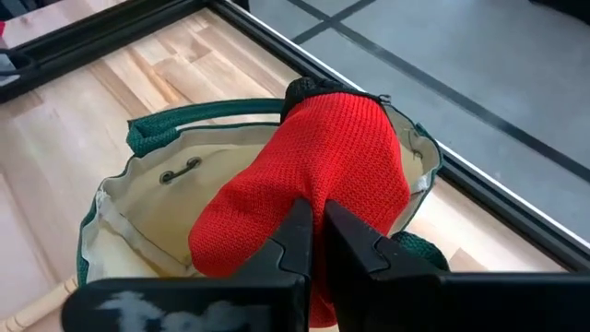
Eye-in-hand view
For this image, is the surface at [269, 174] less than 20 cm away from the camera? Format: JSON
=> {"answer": true}
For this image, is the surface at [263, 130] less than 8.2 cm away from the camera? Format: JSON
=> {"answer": false}
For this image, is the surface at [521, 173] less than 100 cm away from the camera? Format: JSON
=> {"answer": false}
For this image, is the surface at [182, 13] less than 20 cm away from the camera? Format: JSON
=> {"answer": false}
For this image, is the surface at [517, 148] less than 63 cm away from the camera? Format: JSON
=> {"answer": false}
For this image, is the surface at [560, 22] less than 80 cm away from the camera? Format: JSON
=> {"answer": false}
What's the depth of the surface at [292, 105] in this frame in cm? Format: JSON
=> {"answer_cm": 14.2}
